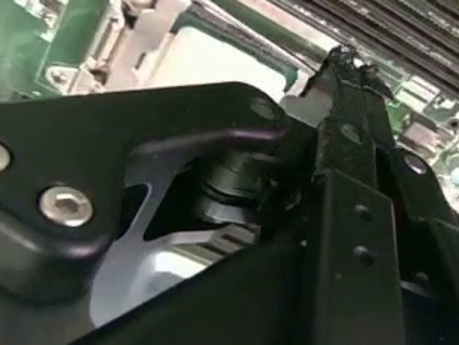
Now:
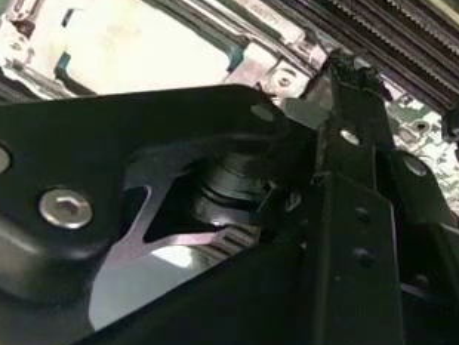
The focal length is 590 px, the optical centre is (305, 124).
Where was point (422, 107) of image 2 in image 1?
[454, 104]
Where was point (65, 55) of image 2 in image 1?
hidden
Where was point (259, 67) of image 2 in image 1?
hidden
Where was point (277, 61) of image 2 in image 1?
hidden
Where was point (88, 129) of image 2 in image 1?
on the gripper
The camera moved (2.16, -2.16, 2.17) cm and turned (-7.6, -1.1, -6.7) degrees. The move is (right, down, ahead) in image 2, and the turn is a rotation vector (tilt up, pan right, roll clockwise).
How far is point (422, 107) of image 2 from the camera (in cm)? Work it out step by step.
In image 1: (454, 104)
Lens distortion: small
Corrected for the turn = (454, 104) rotated by (7.6, 1.1, 6.7) degrees = (474, 43)
Parallax in y = 43 - 107 = -64 px
Pixels from centre = 43 - 124 = -81 px
Depth = (focal length · move down - pixels from centre · move ahead) / parallax = (590 · (-2.16) - (-81) · 2.17) / (-64) = (-1274.4 - (-175.77)) / (-64) = -1098.63 / (-64) = 17.2 cm
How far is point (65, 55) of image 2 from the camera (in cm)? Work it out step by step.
In image 1: hidden, so can't triangulate
Estimated depth ≈ 17.6 cm
